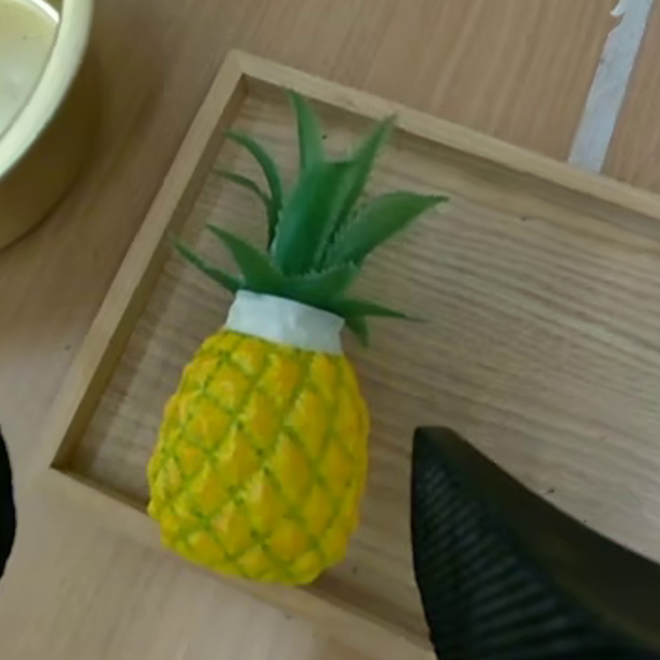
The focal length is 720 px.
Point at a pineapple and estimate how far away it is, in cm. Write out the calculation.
Position in the image: (259, 463)
Endpoints: (217, 569), (325, 158)
Size in pixels = sqrt((325 - 217)^2 + (569 - 158)^2) = 425 px
Real size: about 11.2 cm
Distance from the camera = focal length * real size / size in pixels = 720 * 11.2 / 425 = 19.0 cm
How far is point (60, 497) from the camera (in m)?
0.217
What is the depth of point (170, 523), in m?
0.181
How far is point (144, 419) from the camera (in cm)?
23.6
